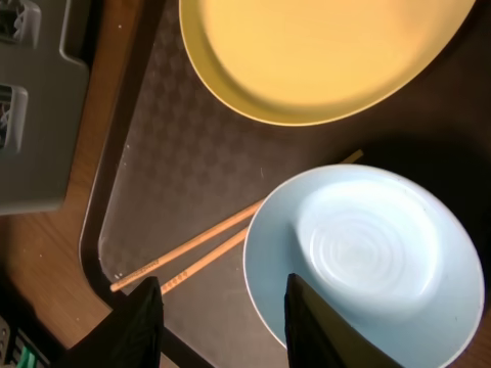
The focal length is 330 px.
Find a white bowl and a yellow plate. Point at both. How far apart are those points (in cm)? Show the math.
White bowl: pixel (353, 229), depth ≈ 21.4 cm
Yellow plate: pixel (300, 60), depth ≈ 22.5 cm
Offset in the image plane ≈ 11.8 cm
Depth offset = 22.5 − 21.4 = 1.1 cm
Distance = √(offset in the image plane² + depth offset²) = √(11.8² + 1.1²) = 11.9 cm
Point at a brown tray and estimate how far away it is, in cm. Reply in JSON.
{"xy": [195, 159], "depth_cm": 27.5}
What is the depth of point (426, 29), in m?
0.185
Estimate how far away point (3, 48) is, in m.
0.268
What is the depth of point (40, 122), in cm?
31.5
